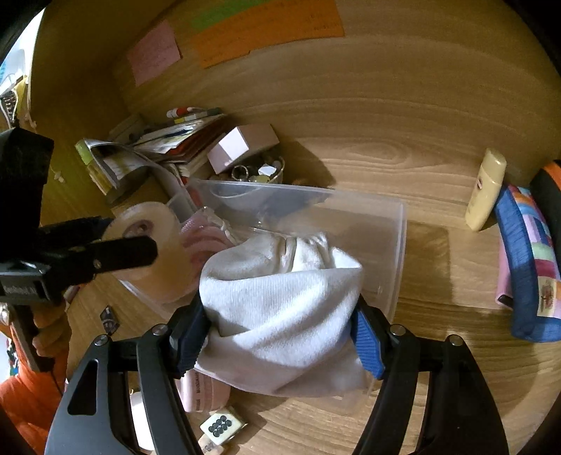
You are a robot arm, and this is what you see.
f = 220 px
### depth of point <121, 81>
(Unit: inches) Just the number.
11

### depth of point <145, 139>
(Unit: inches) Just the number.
10

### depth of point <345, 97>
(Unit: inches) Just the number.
8

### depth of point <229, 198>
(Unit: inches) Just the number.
10

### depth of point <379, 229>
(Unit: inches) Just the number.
7

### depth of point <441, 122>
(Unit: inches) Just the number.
6

